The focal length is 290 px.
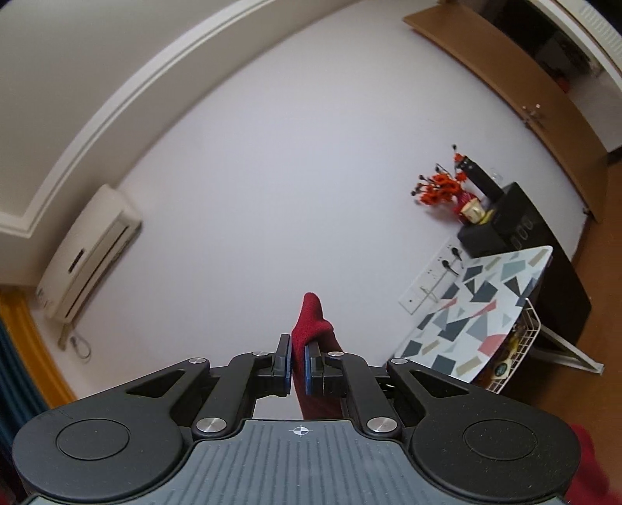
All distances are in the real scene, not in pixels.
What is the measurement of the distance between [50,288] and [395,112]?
2.389m

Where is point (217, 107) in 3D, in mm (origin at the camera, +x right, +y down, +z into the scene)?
(-501, -1033, 1576)

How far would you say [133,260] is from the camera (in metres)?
1.494

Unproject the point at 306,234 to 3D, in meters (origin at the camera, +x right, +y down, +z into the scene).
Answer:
(0.048, -0.184, 1.437)

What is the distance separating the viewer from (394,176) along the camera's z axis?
56.77 inches

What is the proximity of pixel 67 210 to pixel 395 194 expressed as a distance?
1925 millimetres

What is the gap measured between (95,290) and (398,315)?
1760 millimetres

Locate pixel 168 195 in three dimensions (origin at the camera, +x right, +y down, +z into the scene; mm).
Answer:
(-737, -435, 1523)

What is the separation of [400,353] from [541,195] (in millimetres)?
1446

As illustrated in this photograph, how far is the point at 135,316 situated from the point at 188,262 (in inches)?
18.15

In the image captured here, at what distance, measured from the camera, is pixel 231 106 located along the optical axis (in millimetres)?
1570

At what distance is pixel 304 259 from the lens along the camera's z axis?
1421 mm

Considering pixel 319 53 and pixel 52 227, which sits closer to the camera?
pixel 52 227

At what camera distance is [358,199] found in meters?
1.440

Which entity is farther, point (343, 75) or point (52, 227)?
point (343, 75)

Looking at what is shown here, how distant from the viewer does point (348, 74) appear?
155.1 cm

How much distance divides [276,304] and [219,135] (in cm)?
104.1

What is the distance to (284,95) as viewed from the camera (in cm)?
155.8

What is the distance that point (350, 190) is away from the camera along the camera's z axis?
57.04 inches
